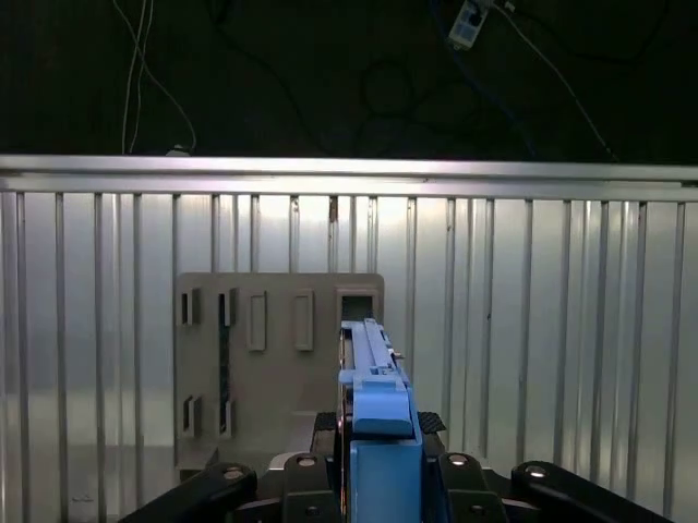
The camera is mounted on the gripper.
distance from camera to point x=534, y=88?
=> The camera's distance to point x=534, y=88 comes out to 1.25 meters.
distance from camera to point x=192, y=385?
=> The camera's distance to point x=192, y=385 comes out to 0.44 meters.
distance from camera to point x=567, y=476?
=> The camera's distance to point x=567, y=476 comes out to 0.11 meters.
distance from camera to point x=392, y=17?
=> The camera's distance to point x=392, y=17 comes out to 1.24 meters.
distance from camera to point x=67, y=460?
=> The camera's distance to point x=67, y=460 comes out to 0.45 meters.
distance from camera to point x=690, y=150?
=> The camera's distance to point x=690, y=150 comes out to 1.29 meters.
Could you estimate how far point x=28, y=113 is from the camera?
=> The z-distance from the camera to point x=28, y=113 is 1.27 meters.
